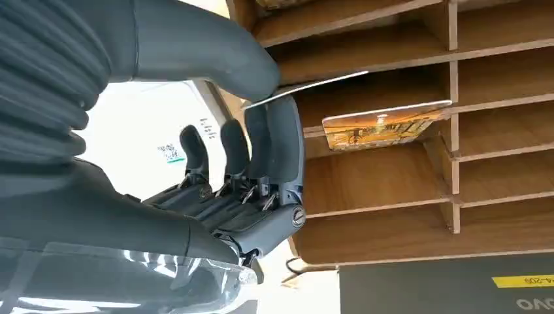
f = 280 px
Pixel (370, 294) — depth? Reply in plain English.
Pixel (370, 294) is at a depth of 28.5 centimeters.

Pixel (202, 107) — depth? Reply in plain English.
Pixel (202, 107) is at a depth of 24.0 centimeters.

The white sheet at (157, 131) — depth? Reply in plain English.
The white sheet at (157, 131) is at a depth of 26.1 centimeters.

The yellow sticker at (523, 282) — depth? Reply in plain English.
The yellow sticker at (523, 282) is at a depth of 25.7 centimeters.

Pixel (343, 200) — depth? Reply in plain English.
Pixel (343, 200) is at a depth of 17.8 centimeters.

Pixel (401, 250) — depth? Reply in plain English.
Pixel (401, 250) is at a depth of 17.4 centimeters.

